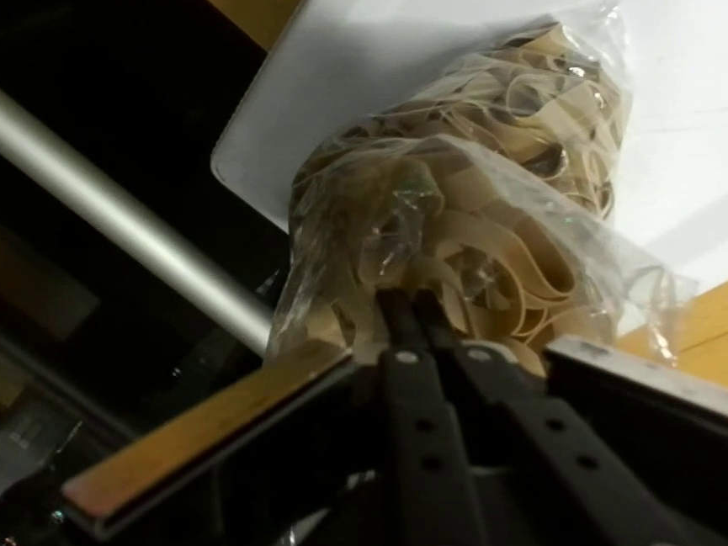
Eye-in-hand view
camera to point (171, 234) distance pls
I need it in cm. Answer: ~44 cm
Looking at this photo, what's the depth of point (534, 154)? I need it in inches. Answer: ~10 in
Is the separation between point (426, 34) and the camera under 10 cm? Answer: no
